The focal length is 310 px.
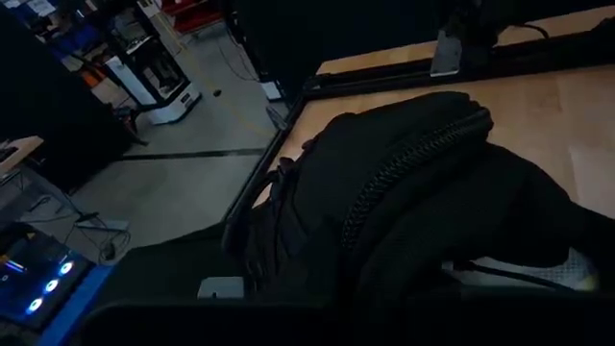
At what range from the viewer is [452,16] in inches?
20.93

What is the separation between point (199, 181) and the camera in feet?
8.226

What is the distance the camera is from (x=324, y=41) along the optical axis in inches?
52.59

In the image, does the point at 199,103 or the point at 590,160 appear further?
the point at 199,103

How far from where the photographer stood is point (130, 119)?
3578 mm

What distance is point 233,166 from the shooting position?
2465 millimetres

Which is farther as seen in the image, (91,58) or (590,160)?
(91,58)

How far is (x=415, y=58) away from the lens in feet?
2.291

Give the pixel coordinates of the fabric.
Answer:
(385, 201)

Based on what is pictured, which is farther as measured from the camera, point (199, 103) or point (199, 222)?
point (199, 103)

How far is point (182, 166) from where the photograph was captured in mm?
2777

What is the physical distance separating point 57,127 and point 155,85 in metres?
1.015

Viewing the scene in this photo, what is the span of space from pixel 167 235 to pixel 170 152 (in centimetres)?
115.6

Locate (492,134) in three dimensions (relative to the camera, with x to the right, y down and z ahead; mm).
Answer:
(284, -66, 481)

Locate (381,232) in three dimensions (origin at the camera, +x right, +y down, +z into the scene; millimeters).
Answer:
(19, 15, 84)

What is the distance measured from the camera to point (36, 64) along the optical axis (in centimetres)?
279.2

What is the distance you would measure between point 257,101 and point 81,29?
191.9cm

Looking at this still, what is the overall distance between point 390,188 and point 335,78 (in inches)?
28.18
